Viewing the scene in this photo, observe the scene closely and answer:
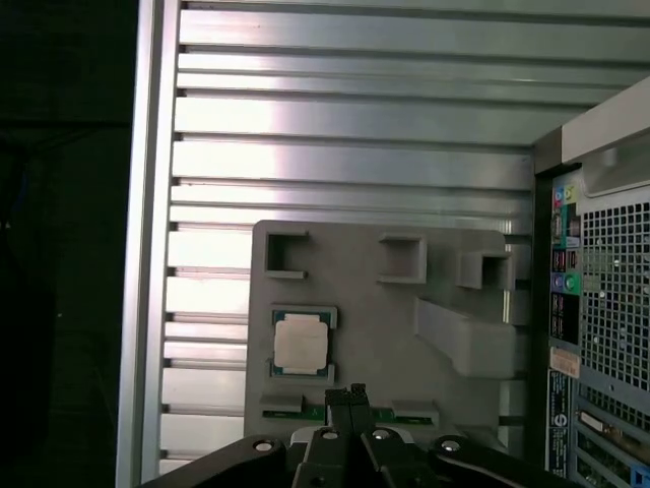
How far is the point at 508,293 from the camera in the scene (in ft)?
1.15

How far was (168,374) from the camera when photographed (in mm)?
351

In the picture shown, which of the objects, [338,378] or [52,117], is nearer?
[338,378]

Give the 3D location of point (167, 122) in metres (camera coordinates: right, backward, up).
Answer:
(-0.138, -0.356, 0.112)

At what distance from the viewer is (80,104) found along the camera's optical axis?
1.21 m

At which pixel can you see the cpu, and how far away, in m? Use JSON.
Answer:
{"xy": [302, 343], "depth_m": 0.329}

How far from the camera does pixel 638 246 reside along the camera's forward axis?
24.2 cm

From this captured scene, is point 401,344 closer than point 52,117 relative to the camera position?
Yes

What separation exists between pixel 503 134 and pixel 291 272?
0.22 metres

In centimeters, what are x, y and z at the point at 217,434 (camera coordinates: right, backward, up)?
(-9.1, -34.8, -16.2)

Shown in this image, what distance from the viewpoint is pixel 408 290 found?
1.132ft

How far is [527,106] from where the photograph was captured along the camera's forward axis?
35.6cm

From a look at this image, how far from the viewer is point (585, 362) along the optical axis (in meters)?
0.29

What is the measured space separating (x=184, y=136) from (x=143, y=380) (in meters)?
0.22

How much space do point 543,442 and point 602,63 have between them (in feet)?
1.10

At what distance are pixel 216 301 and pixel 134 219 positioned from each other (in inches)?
4.05

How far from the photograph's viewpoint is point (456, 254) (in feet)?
1.14

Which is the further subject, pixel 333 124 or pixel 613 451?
pixel 333 124
